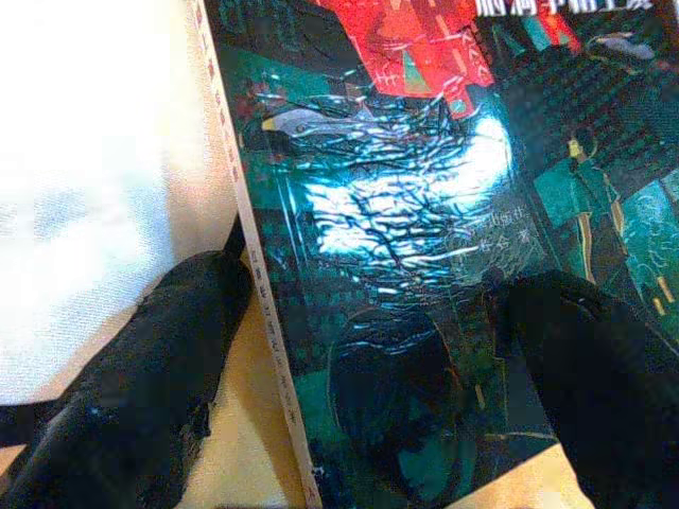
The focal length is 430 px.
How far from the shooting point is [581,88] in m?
0.111

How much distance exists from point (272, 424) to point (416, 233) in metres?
0.054

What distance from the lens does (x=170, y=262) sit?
93 mm

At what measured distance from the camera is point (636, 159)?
11.6 cm

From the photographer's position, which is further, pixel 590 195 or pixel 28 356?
pixel 590 195

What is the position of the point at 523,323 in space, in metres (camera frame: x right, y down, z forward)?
(0.038, 0.014, 0.091)

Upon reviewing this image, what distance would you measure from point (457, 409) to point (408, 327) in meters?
0.021

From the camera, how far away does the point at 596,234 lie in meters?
0.109

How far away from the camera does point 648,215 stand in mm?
117

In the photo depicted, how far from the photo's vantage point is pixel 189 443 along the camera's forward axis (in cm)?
7.0

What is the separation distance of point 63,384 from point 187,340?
3.4 cm

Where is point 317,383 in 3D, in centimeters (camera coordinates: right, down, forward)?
(-0.5, 2.4, 7.9)

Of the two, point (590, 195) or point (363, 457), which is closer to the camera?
point (363, 457)

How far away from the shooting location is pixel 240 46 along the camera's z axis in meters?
0.078

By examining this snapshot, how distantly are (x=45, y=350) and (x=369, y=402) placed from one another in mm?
63

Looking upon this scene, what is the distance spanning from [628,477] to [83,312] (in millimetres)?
97

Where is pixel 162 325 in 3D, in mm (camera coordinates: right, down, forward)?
(-29, 11, 68)

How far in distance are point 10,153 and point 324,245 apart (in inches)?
2.57

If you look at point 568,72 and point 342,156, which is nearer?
point 342,156

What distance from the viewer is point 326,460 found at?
0.259 ft

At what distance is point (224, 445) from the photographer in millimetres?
96
